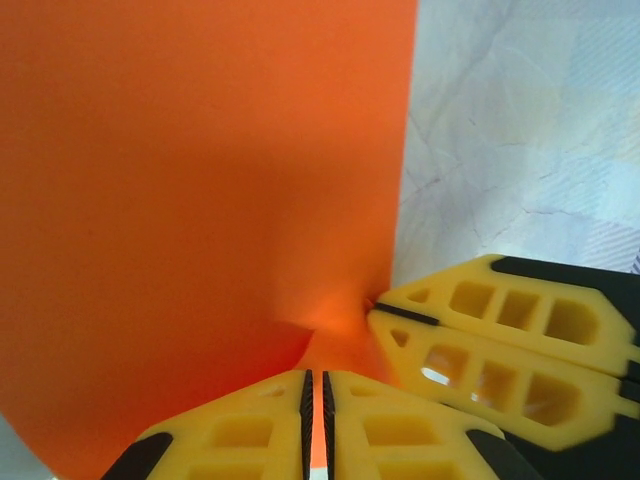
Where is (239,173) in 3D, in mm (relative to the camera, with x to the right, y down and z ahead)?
(-15, -13, 78)

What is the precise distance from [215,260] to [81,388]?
3.3cm

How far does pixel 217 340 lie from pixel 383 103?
69 mm

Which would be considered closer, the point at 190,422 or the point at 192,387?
the point at 190,422

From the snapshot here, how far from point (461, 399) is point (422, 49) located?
8.8 cm

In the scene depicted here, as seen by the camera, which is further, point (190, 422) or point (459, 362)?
point (459, 362)

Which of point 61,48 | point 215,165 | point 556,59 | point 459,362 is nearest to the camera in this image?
point 61,48

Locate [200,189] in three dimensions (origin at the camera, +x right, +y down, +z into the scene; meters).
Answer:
(-0.021, -0.010, 0.073)

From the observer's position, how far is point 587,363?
8.5cm

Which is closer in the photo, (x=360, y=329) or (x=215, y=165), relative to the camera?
(x=215, y=165)

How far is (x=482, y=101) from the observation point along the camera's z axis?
129 mm

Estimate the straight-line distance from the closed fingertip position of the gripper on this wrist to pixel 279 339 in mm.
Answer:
16

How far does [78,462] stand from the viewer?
0.243ft

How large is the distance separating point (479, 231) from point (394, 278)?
0.178 ft

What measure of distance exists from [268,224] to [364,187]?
1.23 inches

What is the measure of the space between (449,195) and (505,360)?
61 mm

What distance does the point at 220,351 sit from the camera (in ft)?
0.290

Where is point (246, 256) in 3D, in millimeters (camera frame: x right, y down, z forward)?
(-14, 3, 84)

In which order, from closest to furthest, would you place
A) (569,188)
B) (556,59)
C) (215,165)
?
(215,165) < (556,59) < (569,188)

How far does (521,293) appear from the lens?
0.102 m

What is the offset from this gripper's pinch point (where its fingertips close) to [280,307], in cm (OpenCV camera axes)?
(-0.9, -1.9, 0.4)

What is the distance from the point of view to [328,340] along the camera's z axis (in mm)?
114

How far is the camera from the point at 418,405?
0.070 meters

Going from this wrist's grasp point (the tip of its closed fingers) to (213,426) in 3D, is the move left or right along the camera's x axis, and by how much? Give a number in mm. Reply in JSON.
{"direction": "left", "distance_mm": 18}

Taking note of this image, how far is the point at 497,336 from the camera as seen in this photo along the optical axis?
9.8 cm

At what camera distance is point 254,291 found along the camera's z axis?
89 mm

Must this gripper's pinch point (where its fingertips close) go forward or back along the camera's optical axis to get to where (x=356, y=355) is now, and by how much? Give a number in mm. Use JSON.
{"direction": "forward", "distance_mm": 27}
